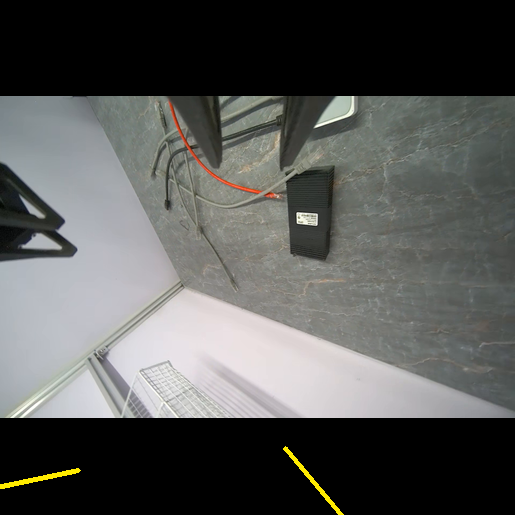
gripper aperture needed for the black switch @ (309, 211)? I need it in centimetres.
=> 7.0
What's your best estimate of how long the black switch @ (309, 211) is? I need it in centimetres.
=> 14.1
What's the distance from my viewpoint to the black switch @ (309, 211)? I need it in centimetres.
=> 29.2
